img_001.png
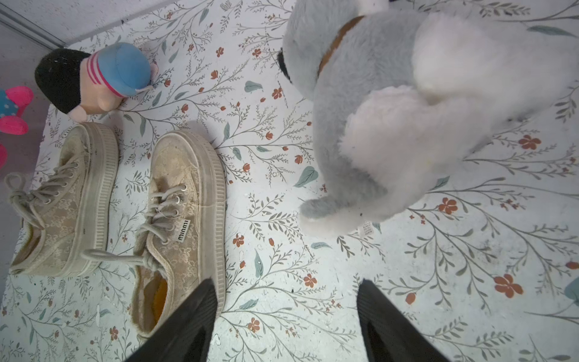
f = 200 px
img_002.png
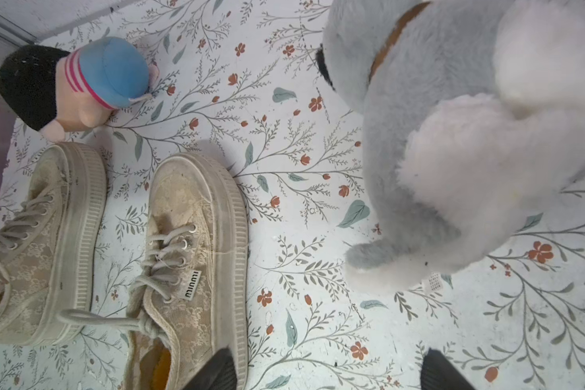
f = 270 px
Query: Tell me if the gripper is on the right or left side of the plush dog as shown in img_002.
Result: left
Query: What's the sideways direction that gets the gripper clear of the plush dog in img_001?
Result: left
